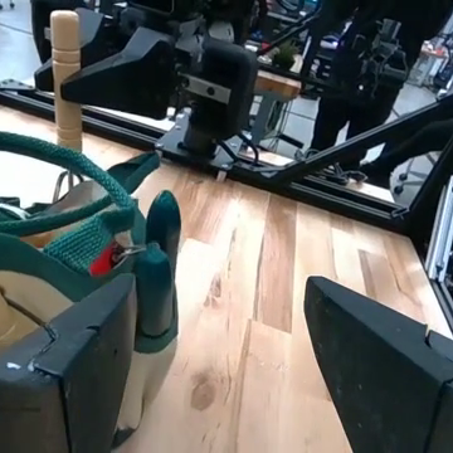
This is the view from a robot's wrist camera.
Say the bag at pixel 25,262 is blown rightward. Does it drift toward the edge or the middle of the image?
Answer:
the middle
If the camera had to dodge the bag at pixel 25,262, which way should it dodge, right or left?
Answer:
right
